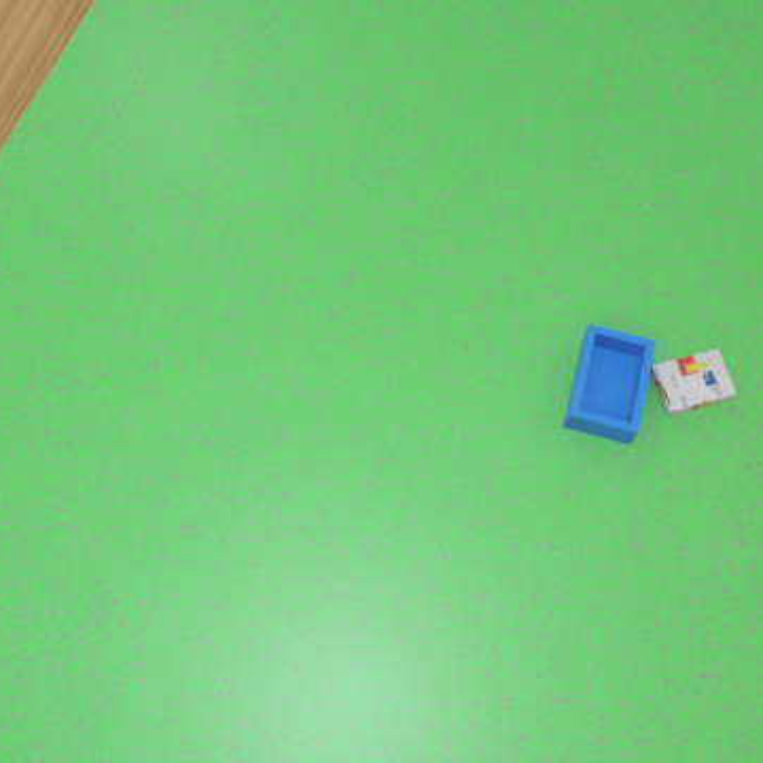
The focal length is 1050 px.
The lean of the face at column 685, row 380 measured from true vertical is 90 degrees.
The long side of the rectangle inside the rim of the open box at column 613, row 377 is 7.2 cm.
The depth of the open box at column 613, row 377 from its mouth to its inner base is 2.6 cm.
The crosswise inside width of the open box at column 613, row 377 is 4.5 cm.
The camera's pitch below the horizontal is 70 degrees.
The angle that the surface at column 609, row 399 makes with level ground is 0 degrees.
